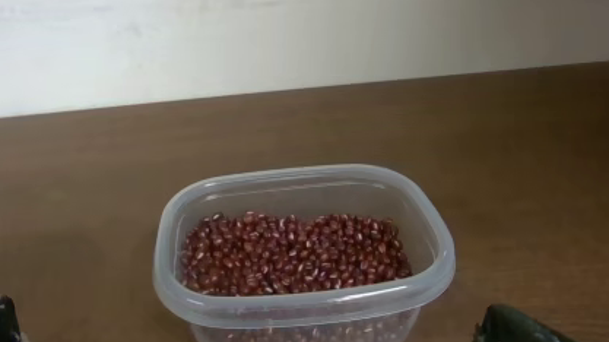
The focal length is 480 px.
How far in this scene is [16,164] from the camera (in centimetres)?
47.8

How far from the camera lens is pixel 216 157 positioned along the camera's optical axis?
1.599 ft

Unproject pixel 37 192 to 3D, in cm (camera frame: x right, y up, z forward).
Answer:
(-25.8, -2.1, 43.3)

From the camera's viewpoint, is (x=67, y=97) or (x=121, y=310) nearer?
(x=121, y=310)

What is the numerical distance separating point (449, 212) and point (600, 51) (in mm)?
449

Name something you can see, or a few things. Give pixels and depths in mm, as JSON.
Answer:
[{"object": "bean tub", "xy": [300, 271], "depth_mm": 280}]

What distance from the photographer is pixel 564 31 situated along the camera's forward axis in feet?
2.170

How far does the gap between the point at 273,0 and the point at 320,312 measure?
440mm

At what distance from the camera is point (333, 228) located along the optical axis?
0.318m

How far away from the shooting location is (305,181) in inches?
12.66

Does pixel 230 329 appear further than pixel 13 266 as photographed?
No

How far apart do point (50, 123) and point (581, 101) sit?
643mm

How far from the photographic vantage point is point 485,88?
0.627 metres

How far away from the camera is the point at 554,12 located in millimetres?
644

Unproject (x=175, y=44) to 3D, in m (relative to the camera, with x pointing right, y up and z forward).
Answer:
(-0.162, 0.159, 0.575)

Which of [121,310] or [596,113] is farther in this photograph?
[596,113]

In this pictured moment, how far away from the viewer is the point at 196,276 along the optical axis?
0.264 meters

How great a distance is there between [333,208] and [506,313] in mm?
238
